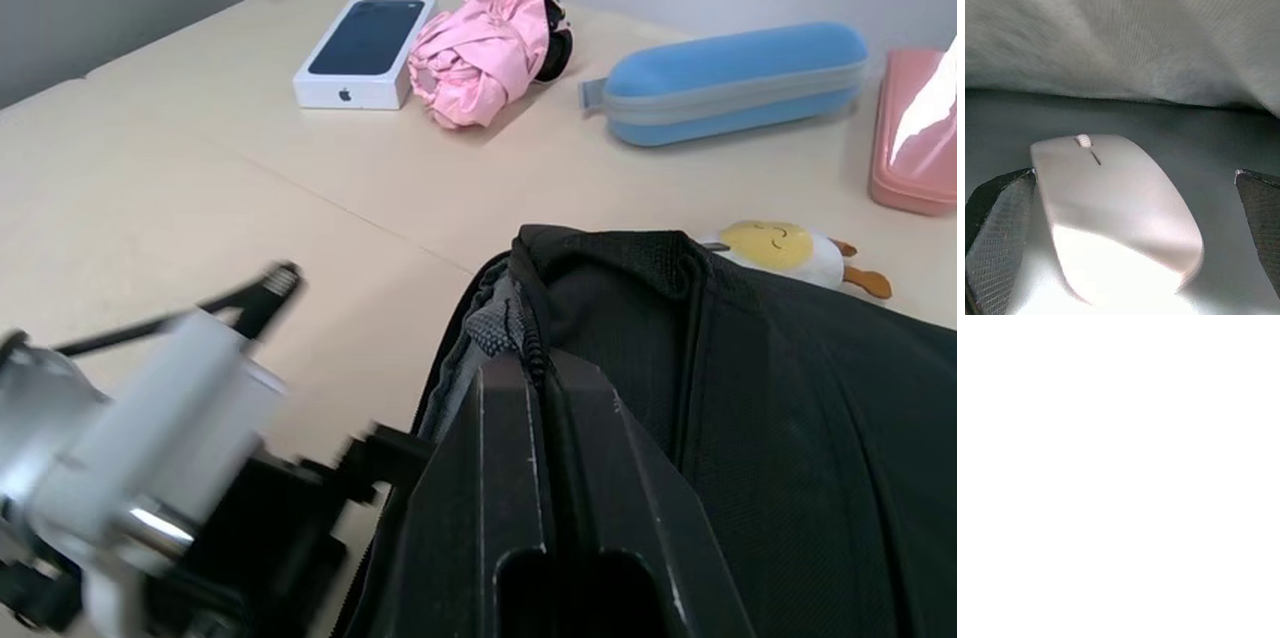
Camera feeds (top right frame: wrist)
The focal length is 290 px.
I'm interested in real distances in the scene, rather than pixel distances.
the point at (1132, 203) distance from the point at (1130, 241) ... 1.6 cm
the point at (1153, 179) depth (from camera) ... 12.5 cm
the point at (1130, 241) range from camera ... 10.2 cm
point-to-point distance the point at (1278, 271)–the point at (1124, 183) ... 6.4 cm
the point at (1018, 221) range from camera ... 8.0 cm
